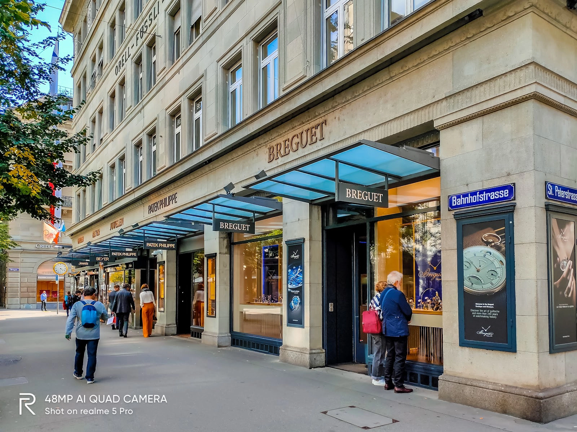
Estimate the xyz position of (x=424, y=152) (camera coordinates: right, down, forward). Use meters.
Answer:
(2.08, -0.96, 8.02)

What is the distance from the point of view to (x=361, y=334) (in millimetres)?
10945

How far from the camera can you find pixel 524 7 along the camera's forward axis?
6980 mm

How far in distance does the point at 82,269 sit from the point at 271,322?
98.1 feet

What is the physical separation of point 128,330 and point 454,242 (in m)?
16.6

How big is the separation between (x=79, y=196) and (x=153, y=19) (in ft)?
61.6

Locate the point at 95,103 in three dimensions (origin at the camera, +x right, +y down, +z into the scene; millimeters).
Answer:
(-11367, -6642, 30984)

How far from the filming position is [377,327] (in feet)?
28.1

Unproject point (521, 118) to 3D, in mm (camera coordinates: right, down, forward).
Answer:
(3053, -1282, 6906)

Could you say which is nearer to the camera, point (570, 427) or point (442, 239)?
point (570, 427)

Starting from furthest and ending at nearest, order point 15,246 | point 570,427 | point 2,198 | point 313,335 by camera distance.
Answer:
point 15,246 > point 2,198 > point 313,335 > point 570,427

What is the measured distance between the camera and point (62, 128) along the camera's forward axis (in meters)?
51.0

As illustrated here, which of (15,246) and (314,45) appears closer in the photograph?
(314,45)

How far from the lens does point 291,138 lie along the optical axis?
1198cm

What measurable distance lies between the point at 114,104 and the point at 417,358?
2298 cm

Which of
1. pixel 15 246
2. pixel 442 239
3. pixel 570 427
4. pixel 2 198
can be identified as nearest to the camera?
pixel 570 427

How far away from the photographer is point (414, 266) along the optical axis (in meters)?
9.12

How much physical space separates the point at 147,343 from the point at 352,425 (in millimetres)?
10787

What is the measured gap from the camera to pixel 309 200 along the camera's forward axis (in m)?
10.9

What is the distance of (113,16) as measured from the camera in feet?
88.4

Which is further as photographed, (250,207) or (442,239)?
(250,207)

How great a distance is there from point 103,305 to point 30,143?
5.55 meters

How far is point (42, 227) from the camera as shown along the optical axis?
51.1m
